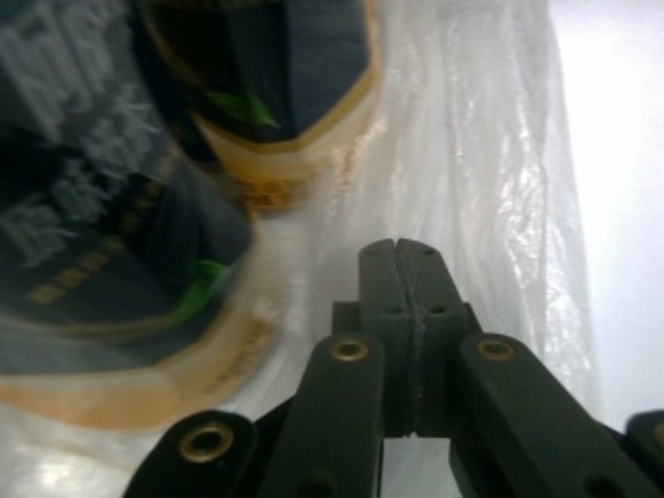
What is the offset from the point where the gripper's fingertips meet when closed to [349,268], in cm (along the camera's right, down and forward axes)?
(-1.0, -0.3, 0.2)

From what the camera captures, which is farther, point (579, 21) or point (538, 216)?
point (579, 21)

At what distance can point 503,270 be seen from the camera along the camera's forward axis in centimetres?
11.4

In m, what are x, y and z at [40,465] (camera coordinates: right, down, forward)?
(-0.056, 0.041, 0.088)

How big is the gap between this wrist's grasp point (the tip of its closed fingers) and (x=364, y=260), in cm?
1.7

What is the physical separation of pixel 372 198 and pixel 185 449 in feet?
0.284

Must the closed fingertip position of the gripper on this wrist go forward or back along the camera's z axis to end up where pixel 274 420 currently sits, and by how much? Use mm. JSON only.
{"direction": "back", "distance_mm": 46}

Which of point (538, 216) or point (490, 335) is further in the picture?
point (538, 216)

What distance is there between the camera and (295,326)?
106mm

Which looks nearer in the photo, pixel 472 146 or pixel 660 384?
pixel 660 384

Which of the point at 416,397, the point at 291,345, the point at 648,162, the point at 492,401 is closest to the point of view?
the point at 492,401

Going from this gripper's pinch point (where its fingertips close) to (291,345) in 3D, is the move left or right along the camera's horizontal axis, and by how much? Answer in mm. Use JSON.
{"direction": "left", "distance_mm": 24}

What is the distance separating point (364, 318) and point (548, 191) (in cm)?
7.4

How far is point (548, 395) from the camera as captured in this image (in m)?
0.060

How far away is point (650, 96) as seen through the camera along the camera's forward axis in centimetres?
14.8

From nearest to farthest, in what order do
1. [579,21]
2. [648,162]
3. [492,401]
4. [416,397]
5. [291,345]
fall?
[492,401] → [416,397] → [291,345] → [648,162] → [579,21]

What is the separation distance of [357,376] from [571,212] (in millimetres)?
82

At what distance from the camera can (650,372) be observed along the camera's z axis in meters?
0.109

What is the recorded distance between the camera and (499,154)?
0.136 metres

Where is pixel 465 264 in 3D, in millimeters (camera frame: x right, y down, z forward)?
(35, 4, 117)

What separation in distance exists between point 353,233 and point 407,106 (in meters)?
0.055

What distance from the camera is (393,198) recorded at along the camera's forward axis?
0.420 feet

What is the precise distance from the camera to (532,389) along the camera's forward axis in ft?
0.203

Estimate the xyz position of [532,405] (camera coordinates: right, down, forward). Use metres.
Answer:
(0.027, 0.021, 0.058)

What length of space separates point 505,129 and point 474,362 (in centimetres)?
9.8

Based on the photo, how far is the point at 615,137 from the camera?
14.1 centimetres
